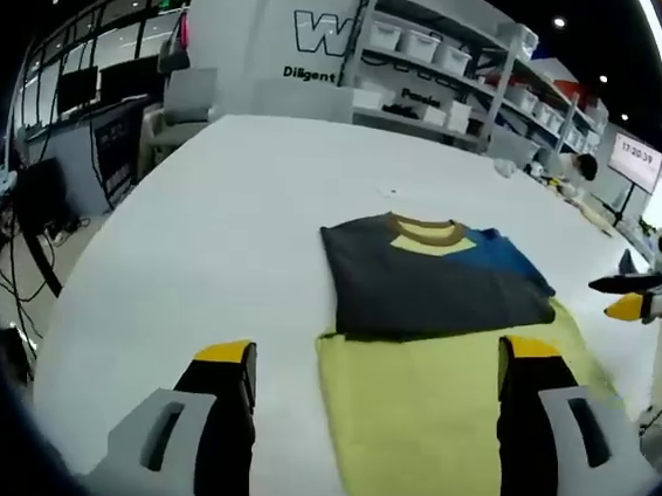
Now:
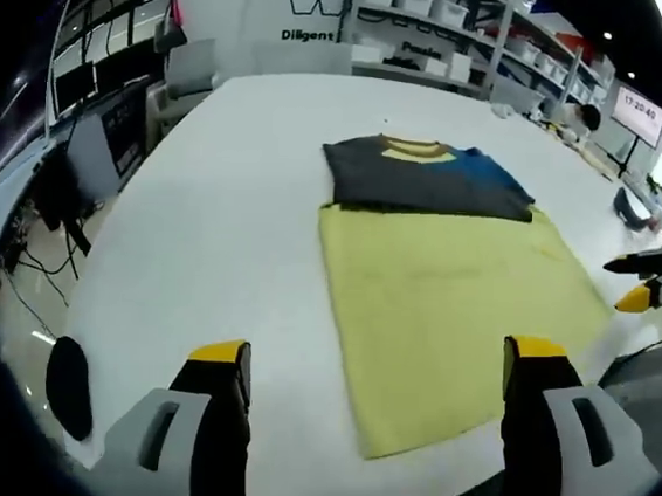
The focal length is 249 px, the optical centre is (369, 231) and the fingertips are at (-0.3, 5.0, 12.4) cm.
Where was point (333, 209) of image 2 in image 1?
[337, 342]
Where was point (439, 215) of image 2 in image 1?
[461, 339]
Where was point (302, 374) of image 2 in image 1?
out of view
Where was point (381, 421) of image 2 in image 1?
out of view
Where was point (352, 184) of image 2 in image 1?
[359, 300]
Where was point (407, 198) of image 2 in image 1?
[425, 320]
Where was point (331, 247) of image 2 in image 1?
[338, 411]
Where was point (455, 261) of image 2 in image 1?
[479, 401]
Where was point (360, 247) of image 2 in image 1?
[372, 403]
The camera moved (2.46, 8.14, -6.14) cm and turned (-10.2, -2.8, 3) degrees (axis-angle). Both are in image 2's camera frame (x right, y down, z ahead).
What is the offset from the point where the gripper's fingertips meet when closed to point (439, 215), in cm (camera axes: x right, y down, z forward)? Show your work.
Same point in image 1: (461, 339)
Lens distortion: too large to triangulate
Depth by eye ≈ 29.4 cm
Right of the camera ≈ 8.5 cm
Down from the camera ≈ -1.9 cm
Offset = (right, down, depth) − fingertips = (8.5, -1.9, 29.4) − (-0.3, 5.0, 12.4) = (8.8, -6.9, 17.0) cm
If I closed now, would that point be between the fingertips? no
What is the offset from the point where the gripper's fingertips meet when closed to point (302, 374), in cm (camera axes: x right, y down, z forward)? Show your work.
Same point in image 1: out of view, so can't triangulate
Depth by eye ≈ 14.7 cm
Right of the camera ≈ -4.6 cm
Down from the camera ≈ 10.0 cm
Offset = (right, down, depth) − fingertips = (-4.6, 10.0, 14.7) − (-0.3, 5.0, 12.4) = (-4.3, 5.0, 2.3) cm
If I closed now, would that point be between the fingertips? no
